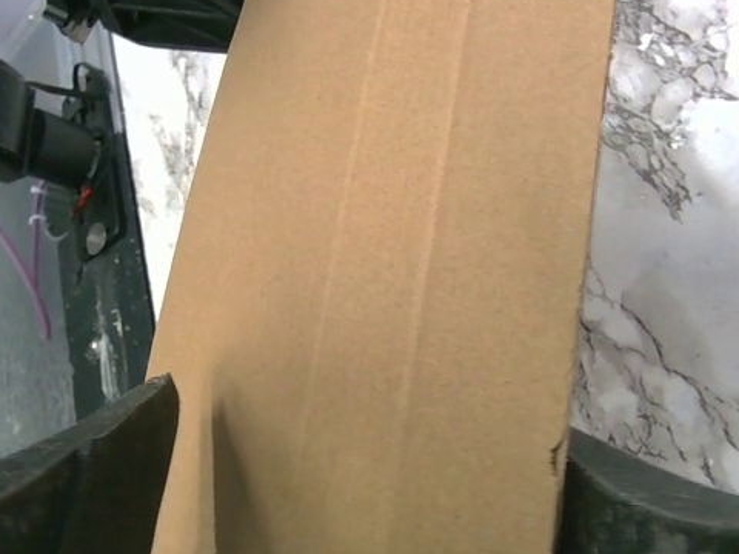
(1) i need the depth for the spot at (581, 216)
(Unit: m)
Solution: 0.097 metres.
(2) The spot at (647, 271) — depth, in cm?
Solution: 28.6 centimetres.
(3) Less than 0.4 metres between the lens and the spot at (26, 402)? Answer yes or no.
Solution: no
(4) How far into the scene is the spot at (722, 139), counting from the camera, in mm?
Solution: Looks like 279 millimetres.
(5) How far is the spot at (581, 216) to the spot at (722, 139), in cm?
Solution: ~22.6 centimetres
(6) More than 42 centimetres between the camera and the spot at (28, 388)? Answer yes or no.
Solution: yes
